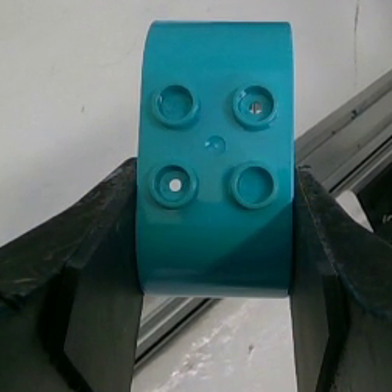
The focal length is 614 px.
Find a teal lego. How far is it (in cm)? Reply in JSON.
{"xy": [216, 175], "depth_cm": 12.5}
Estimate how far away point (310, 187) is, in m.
0.125
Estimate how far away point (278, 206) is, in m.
0.124
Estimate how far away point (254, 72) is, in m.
0.130
